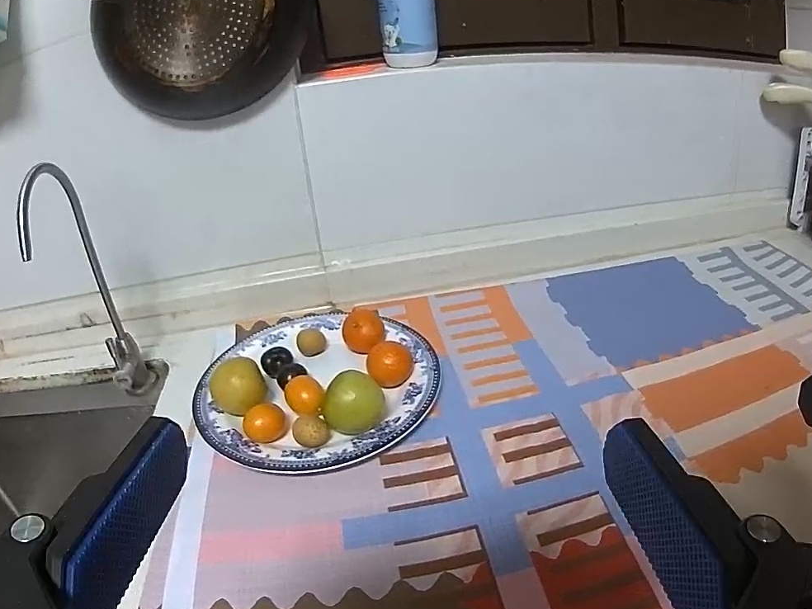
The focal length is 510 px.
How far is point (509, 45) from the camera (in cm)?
55.6
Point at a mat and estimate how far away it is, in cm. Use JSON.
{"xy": [484, 543], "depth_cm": 28.3}
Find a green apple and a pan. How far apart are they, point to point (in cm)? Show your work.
Green apple: pixel (354, 400), depth ≈ 36.9 cm
Pan: pixel (200, 23), depth ≈ 39.7 cm
Difference across the image ≈ 35.5 cm
Depth difference = 39.7 - 36.9 = 2.8 cm
Total distance = √(difference across the image² + depth difference²) = √(35.5² + 2.8²) = 35.6 cm
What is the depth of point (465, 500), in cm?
31.7
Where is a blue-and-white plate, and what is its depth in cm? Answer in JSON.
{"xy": [398, 429], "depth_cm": 36.8}
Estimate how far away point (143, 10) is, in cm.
38.1
